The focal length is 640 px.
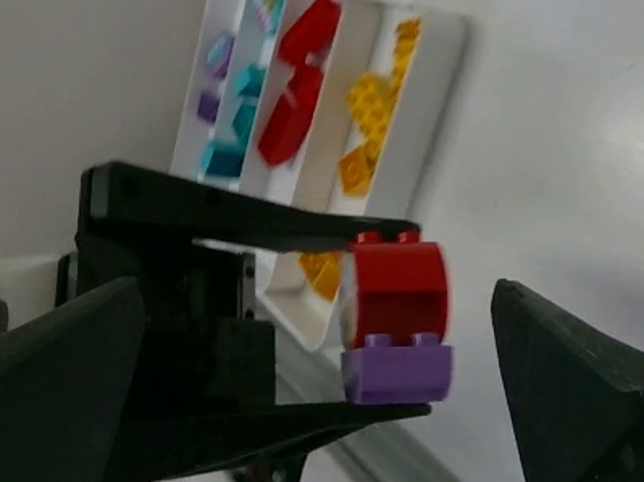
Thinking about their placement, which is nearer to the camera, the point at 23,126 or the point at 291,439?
the point at 291,439

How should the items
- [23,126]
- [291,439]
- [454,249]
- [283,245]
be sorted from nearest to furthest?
[291,439]
[283,245]
[454,249]
[23,126]

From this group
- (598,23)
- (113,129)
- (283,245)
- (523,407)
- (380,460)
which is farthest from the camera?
(113,129)

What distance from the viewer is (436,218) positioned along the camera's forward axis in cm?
44.8

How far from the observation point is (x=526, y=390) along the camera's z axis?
12.1 cm

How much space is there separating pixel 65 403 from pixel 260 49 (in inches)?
21.87

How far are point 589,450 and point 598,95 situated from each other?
30.6cm

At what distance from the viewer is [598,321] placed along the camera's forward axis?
1.136 ft

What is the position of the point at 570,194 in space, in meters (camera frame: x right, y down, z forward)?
(0.144, -0.027, 0.362)

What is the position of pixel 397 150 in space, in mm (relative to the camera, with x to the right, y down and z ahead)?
(53, -63, 438)

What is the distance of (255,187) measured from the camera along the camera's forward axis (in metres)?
0.62

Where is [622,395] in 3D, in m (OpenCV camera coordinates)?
(0.038, 0.020, 0.080)

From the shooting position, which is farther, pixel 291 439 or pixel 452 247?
pixel 452 247

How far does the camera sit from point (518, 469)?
0.39 m

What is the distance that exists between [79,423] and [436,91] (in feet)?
1.21

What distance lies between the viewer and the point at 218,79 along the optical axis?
2.350ft

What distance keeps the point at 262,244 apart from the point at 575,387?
18.0cm

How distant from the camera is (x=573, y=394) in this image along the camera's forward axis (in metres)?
0.10

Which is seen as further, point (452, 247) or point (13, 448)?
point (452, 247)

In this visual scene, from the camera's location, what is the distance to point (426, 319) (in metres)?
0.22

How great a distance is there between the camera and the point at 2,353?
0.321 feet

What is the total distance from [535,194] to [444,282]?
7.56 inches

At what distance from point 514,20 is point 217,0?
39.1 centimetres
